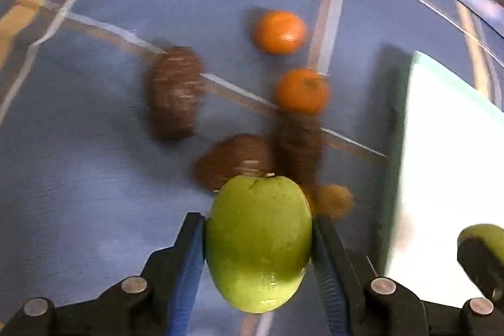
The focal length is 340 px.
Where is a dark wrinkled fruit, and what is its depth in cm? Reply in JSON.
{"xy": [244, 154], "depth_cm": 18.3}
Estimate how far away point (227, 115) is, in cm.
21.3
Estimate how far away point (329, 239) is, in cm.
9.5
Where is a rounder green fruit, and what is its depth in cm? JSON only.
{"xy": [259, 225], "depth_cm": 9.8}
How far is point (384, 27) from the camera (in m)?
0.294
